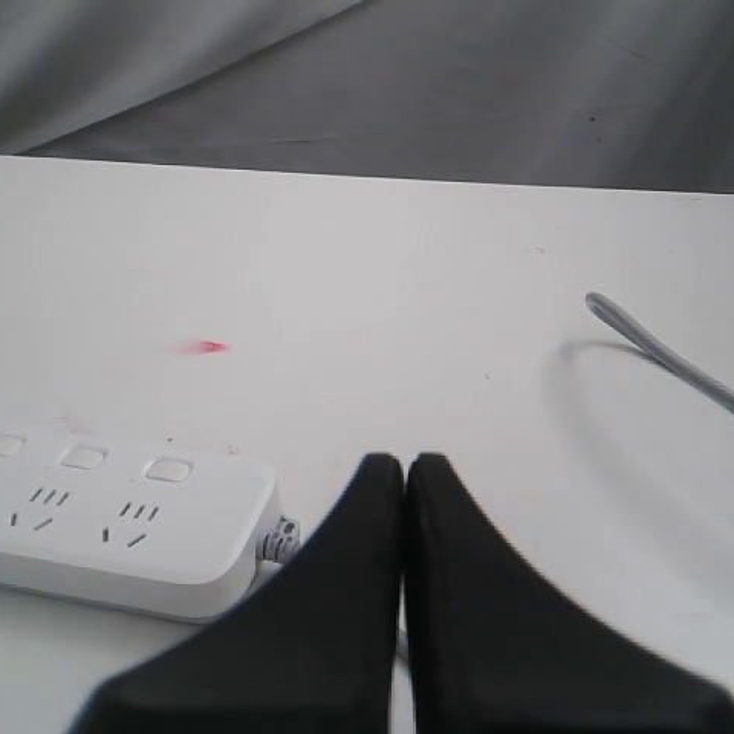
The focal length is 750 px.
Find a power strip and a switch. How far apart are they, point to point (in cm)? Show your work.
Power strip: pixel (126, 526), depth ≈ 31.1 cm
Switch: pixel (167, 470), depth ≈ 33.8 cm
Gap across the image ≈ 2.0 cm
Depth gap = 33.8 − 31.1 = 2.7 cm
Distance = √(gap across the image² + depth gap²) = √(2.0² + 2.7²) = 3.4 cm
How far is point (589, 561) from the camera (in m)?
0.33
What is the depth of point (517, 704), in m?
0.05
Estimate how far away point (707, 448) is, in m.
0.39
